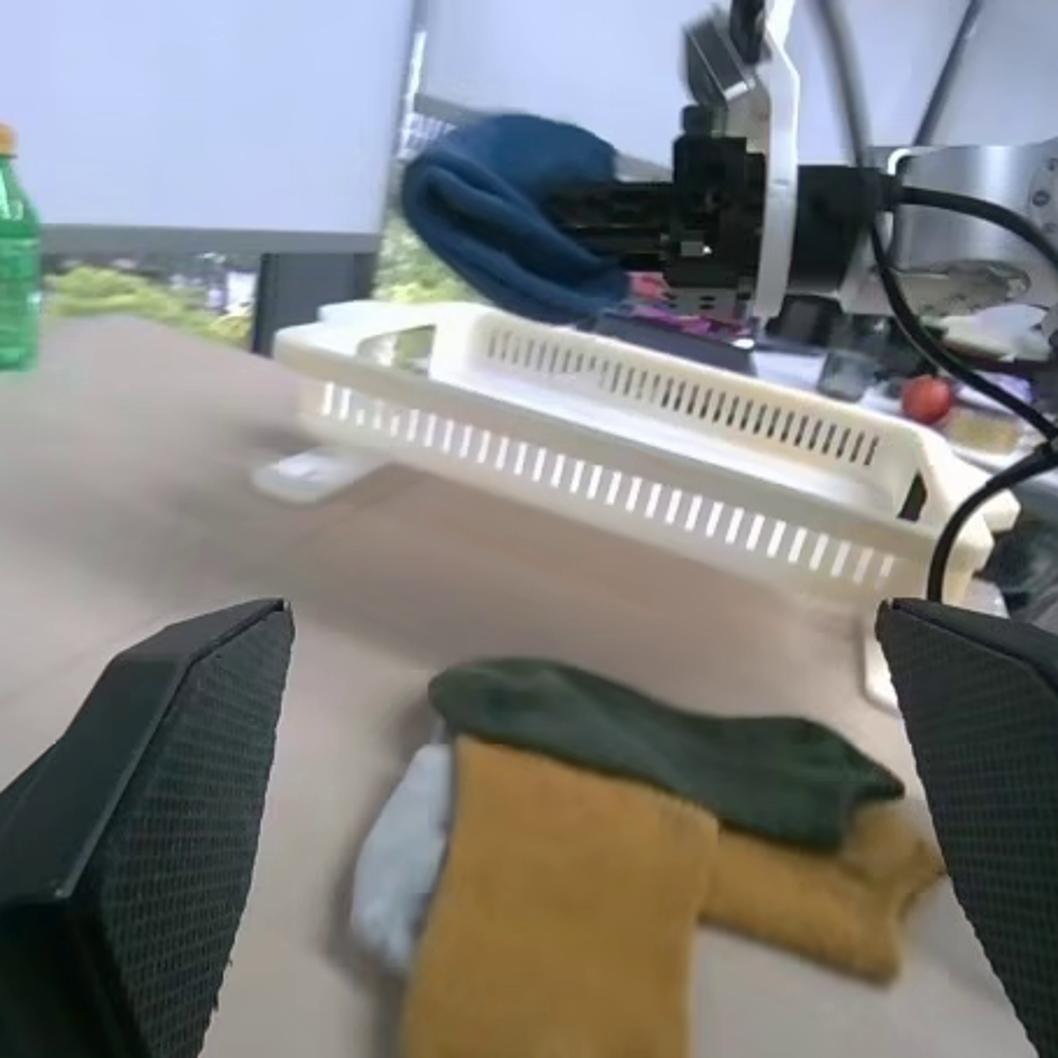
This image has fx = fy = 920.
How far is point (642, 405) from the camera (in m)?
0.638
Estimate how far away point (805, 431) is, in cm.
60.4
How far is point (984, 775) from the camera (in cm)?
8.1
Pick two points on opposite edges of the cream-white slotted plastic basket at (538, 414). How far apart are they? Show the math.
Physical span ≈ 29.9 cm
Opposite edges: (277, 338), (937, 532)
Apparent span = √((937 − 277)² + (532 − 338)²) = 688 px
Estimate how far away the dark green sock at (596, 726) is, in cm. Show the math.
Physical span ≈ 17.1 cm
Opposite edges: (431, 681), (871, 801)
Apparent span = √((871 − 431)² + (801 − 681)²) = 456 px
Distance from the camera = focal length × physical span / apparent span = 920 × 17.1 / 456 = 34.5 cm
